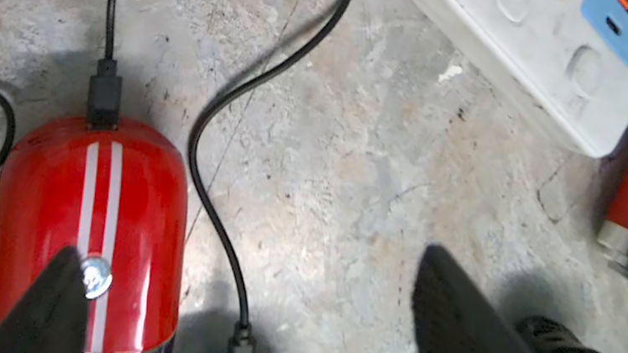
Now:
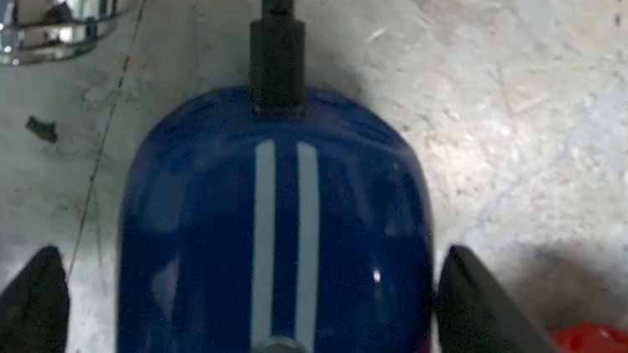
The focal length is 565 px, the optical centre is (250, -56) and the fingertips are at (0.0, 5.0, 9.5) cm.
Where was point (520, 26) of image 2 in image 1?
[353, 310]
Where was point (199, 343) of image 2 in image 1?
out of view
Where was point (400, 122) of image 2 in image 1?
out of view
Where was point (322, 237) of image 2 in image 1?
out of view
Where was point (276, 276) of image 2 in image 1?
out of view
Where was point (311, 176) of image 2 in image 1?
out of view
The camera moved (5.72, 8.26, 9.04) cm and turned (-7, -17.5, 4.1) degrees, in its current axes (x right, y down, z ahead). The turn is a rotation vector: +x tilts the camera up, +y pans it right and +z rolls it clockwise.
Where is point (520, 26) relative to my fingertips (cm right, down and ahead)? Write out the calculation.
Match in image 1: (353, 310)
Lens distortion: small, but non-square pixels can throw off triangulation
Depth ≈ 11.3 cm
Right of the camera = (x − centre x) × depth ÷ focal length = (520 − 250) × 11.3 ÷ 565 = 5.4 cm
Down from the camera = (y − centre y) × depth ÷ focal length = (26 − (-56)) × 11.3 ÷ 565 = 1.6 cm
From the fingertips = (right, down, depth) − fingertips = (5.4, 1.6, 11.3) − (0.0, 5.0, 9.5) = (5.4, -3.4, 1.8) cm
Would closing now pinch that exact spot? no
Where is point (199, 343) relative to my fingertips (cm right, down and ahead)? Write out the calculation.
Match in image 1: out of view, so can't triangulate
Depth ≈ 8.4 cm
Right of the camera ≈ -0.8 cm
Down from the camera ≈ 5.6 cm
From the fingertips = (right, down, depth) − fingertips = (-0.8, 5.6, 8.4) − (0.0, 5.0, 9.5) = (-0.8, 0.6, -1.1) cm
Would closing now pinch that exact spot? yes
